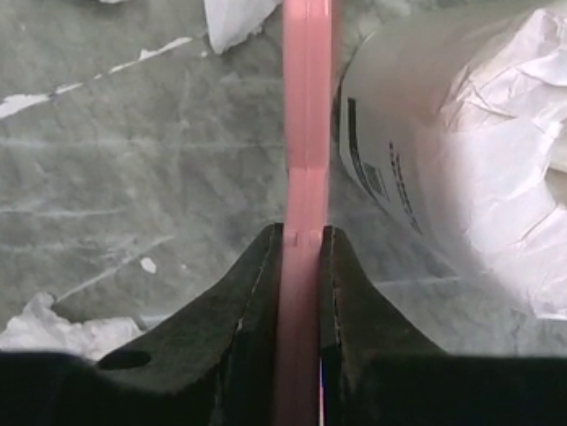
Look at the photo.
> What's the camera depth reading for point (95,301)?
11.4 in
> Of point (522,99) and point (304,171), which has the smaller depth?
Point (304,171)
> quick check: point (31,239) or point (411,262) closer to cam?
Point (31,239)
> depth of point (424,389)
1.3 in
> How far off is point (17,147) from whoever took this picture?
10.4 in
